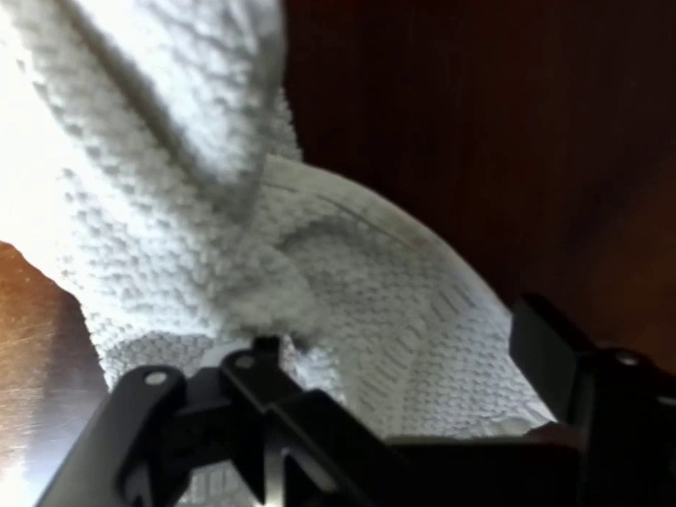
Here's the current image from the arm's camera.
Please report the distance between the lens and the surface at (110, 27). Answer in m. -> Somewhere near 0.118 m.
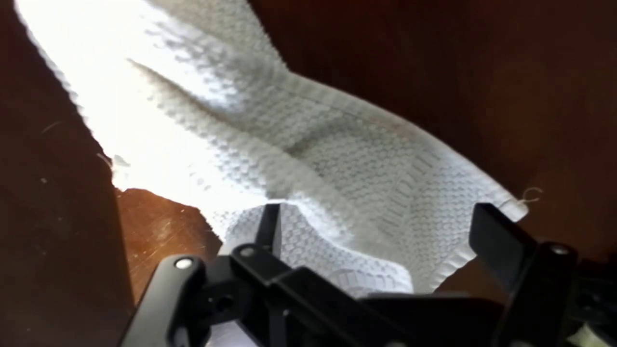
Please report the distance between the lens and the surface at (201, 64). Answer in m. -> Somewhere near 0.152 m.
